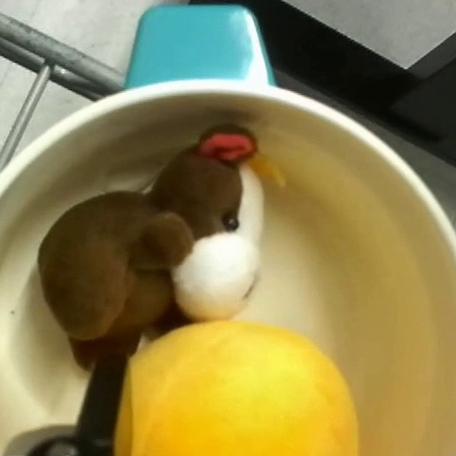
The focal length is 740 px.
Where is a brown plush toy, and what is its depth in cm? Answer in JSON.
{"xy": [147, 257], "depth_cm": 17.6}
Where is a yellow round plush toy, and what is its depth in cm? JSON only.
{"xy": [237, 416], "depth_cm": 16.3}
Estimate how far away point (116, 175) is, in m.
0.191
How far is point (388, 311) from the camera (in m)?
0.187
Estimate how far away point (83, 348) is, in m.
0.198
